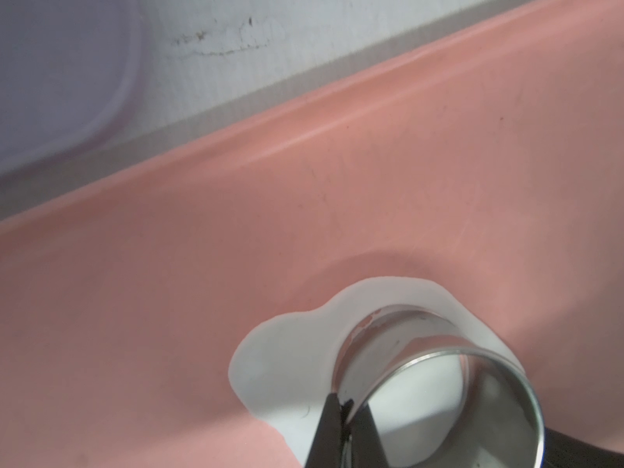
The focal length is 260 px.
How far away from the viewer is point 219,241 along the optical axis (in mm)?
103

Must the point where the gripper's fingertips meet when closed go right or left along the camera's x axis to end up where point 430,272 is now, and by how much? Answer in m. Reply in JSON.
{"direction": "right", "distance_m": 0.047}

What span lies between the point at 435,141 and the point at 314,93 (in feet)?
0.17

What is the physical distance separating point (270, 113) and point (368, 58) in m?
0.04

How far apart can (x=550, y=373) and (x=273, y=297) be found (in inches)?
5.60

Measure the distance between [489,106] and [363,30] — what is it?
0.06m

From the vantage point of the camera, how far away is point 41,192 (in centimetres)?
9.7

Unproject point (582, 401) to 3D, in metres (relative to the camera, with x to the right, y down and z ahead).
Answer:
(0.142, 0.082, 0.125)

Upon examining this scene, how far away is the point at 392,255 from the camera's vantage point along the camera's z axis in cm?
11.0

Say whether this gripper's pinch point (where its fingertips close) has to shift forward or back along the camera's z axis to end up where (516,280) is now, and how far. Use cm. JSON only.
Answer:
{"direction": "forward", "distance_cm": 2.3}

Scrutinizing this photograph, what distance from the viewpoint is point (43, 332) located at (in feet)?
0.33

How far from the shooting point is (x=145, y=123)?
3.86 inches

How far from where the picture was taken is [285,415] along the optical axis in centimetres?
11.1

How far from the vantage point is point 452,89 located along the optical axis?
10.7cm

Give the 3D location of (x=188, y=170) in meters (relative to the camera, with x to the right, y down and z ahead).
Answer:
(-0.045, -0.021, 0.099)

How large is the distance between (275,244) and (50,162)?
79mm

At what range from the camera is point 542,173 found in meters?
0.11

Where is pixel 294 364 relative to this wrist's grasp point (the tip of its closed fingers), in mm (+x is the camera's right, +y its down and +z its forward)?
(-13, -2, 17)

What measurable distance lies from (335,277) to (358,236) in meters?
0.02

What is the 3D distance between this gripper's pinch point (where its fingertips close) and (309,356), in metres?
0.02

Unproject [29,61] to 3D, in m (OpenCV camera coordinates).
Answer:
(-0.090, -0.052, 0.092)

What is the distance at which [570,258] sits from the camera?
0.386 ft
